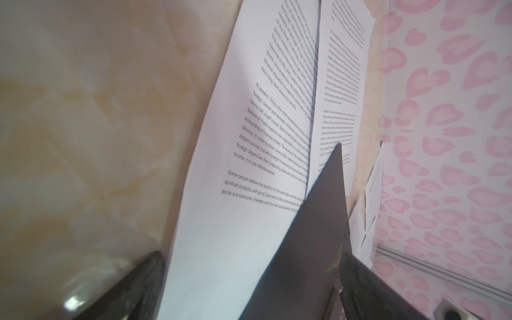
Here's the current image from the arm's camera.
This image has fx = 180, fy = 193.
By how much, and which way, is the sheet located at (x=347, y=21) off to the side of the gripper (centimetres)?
That's 13.6 cm to the right.
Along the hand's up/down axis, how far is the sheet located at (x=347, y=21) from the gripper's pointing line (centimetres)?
Around 13.5 cm up, I think.
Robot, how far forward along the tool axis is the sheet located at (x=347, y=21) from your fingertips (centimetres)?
23.1 cm.
